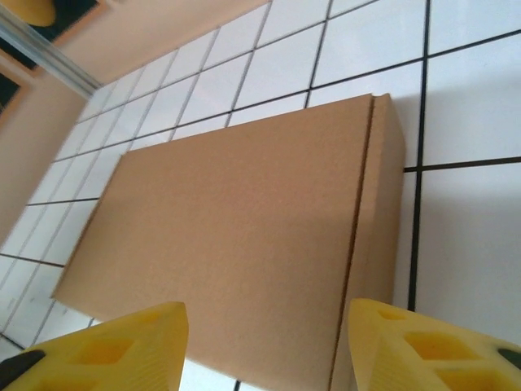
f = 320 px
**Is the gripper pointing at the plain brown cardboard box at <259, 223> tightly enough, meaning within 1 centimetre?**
No

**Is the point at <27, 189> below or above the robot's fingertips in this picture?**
Above

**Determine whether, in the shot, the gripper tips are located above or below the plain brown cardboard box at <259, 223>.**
Below

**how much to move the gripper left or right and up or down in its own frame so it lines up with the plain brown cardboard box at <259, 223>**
0.3 centimetres to the left and 2.5 centimetres down

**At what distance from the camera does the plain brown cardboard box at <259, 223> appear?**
18.9 centimetres

